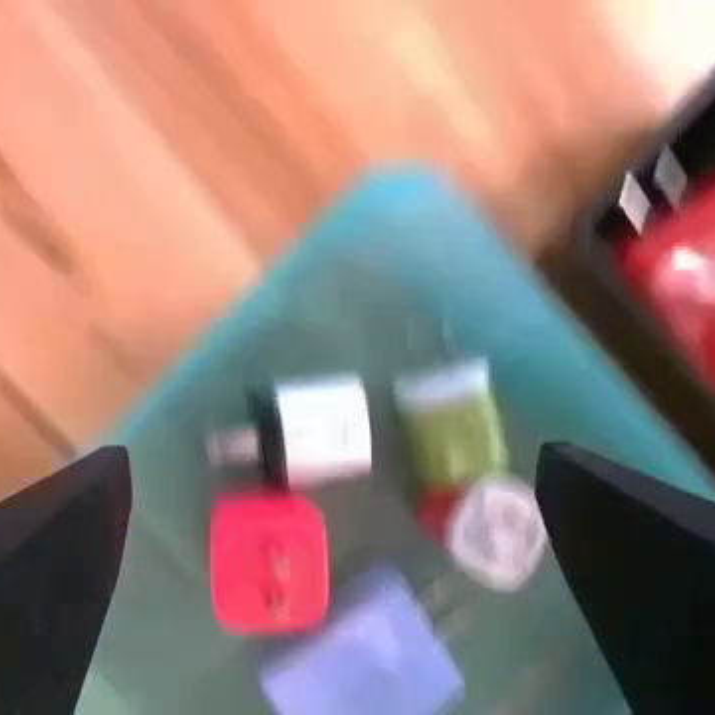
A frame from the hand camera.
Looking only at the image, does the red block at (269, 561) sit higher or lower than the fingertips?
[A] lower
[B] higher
A
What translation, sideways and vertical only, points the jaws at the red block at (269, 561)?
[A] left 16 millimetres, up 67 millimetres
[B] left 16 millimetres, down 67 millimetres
B
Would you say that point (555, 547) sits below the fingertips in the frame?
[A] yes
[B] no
A
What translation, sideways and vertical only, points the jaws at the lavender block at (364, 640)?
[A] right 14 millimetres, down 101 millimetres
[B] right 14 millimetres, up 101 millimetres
A
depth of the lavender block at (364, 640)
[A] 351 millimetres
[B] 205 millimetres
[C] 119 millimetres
B
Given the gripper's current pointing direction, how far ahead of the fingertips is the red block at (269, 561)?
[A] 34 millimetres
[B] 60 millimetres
B
